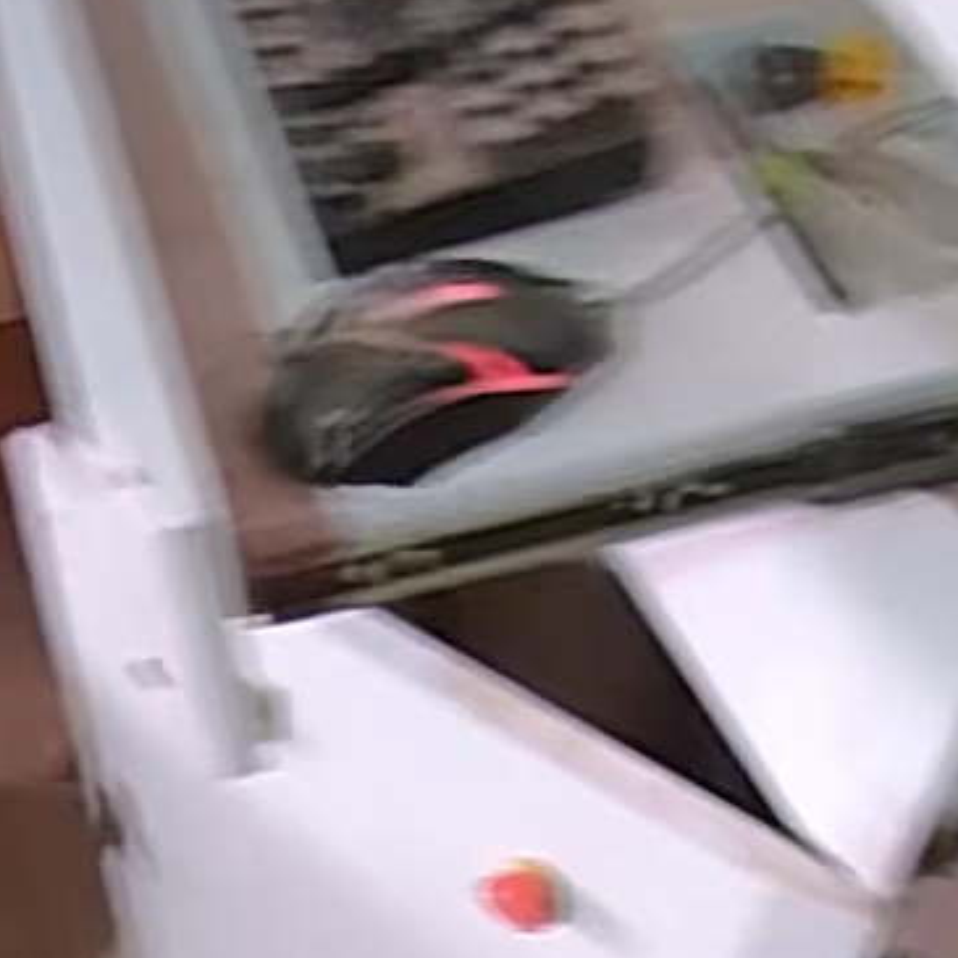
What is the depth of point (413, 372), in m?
0.497
